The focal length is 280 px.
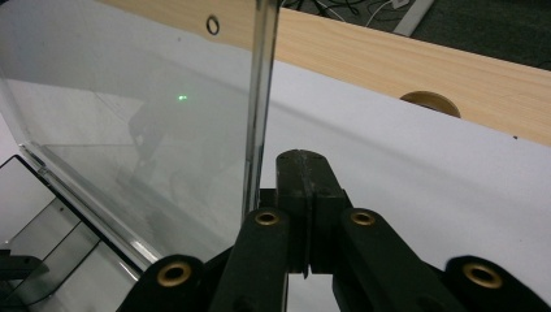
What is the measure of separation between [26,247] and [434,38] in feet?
4.541

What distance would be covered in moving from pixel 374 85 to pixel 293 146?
0.107 m

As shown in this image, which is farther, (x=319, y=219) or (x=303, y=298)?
(x=303, y=298)

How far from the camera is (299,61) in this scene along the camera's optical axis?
0.282 meters

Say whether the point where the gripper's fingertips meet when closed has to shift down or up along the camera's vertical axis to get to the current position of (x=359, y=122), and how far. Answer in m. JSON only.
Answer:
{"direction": "up", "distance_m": 0.030}

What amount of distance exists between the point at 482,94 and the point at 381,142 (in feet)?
0.371

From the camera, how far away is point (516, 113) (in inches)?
8.60

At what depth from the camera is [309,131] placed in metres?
0.208

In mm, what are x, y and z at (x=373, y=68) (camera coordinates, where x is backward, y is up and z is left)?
(-263, 81, -92)

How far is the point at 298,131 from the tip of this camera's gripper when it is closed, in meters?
0.101

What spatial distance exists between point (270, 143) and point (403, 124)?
0.095 m

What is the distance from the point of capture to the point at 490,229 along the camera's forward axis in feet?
0.513

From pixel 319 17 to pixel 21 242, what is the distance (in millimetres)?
332

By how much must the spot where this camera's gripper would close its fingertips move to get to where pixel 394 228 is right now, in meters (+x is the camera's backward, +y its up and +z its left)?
(-0.052, -0.036, -0.061)

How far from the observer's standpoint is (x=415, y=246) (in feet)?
0.518

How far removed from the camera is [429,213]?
0.543 ft

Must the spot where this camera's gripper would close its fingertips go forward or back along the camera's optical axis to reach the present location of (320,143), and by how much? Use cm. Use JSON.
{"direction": "forward", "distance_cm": 8.9}

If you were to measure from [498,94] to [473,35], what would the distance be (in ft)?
3.881

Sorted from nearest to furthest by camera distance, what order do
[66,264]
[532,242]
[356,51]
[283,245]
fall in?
[283,245], [532,242], [66,264], [356,51]

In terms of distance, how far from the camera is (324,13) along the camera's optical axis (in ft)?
4.316

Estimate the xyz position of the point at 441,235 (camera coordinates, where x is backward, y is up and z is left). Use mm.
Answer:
(-158, -45, -94)

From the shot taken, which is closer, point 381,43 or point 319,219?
point 319,219

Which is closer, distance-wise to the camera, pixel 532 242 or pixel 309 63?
pixel 532 242

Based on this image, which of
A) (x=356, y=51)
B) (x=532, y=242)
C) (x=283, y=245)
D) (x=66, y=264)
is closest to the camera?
(x=283, y=245)

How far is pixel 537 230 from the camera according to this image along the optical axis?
0.501 ft

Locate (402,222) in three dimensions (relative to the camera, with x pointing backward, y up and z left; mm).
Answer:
(-165, -40, -75)

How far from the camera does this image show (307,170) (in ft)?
0.300
